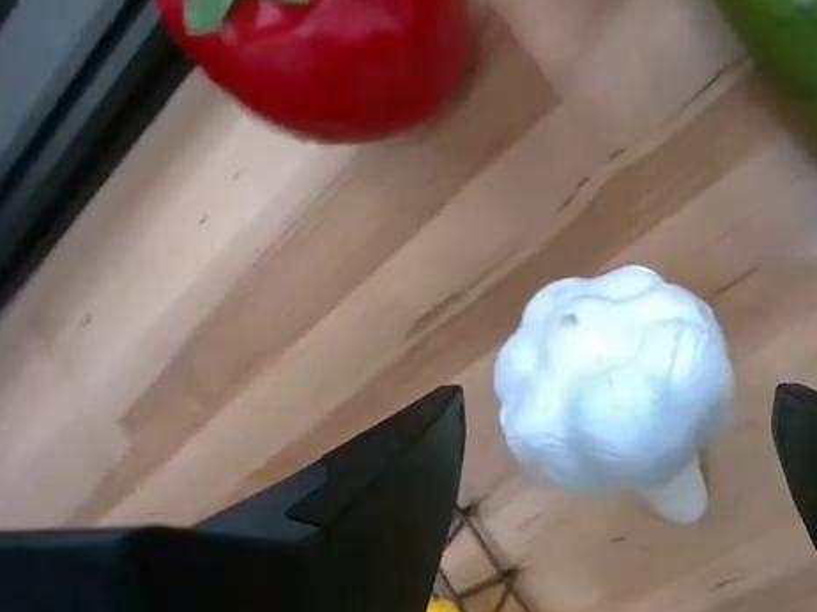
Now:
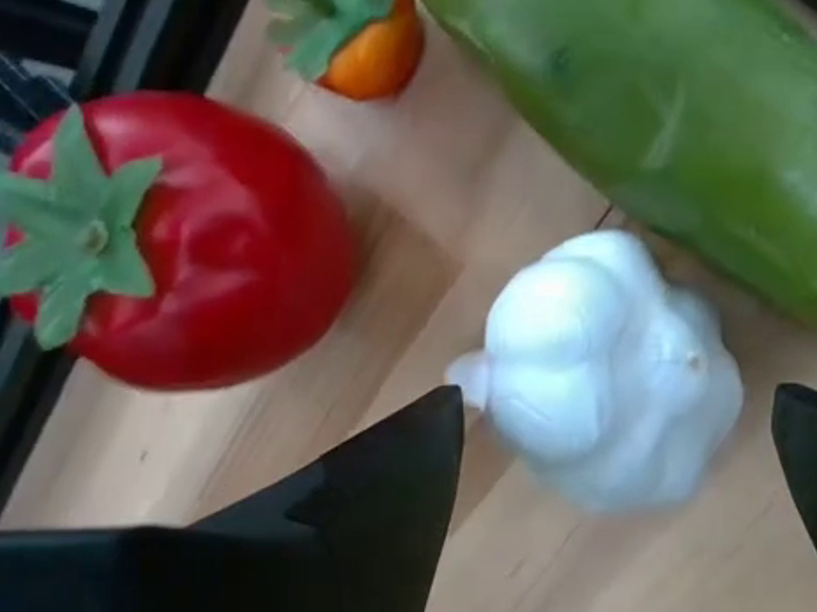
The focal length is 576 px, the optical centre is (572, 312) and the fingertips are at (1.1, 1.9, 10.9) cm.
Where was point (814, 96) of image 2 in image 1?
out of view
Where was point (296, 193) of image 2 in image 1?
out of view
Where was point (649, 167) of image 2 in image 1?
[798, 4]
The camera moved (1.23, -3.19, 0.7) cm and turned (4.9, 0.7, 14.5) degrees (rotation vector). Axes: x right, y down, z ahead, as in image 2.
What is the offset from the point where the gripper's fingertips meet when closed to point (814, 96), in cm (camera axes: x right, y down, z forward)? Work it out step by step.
In image 1: out of view, so can't triangulate
Depth ≈ 10.7 cm
Right of the camera = (x - centre x) × depth / focal length = (814 - 572) × 10.7 / 576 = 4.5 cm
Down from the camera = (y - centre y) × depth / focal length = (96 - 312) × 10.7 / 576 = -4.0 cm
Offset = (right, down, depth) - fingertips = (4.5, -4.0, 10.7) - (1.1, 1.9, 10.9) = (3.4, -5.9, -0.2) cm
Would the fingertips close on that exact spot? no
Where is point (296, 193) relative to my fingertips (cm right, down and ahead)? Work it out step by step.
In image 1: out of view, so can't triangulate
Depth ≈ 12.8 cm
Right of the camera = (x - centre x) × depth / focal length = (296 - 572) × 12.8 / 576 = -6.1 cm
Down from the camera = (y - centre y) × depth / focal length = (193 - 312) × 12.8 / 576 = -2.6 cm
Offset = (right, down, depth) - fingertips = (-6.1, -2.6, 12.8) - (1.1, 1.9, 10.9) = (-7.2, -4.5, 1.9) cm
Would the fingertips close on that exact spot? no
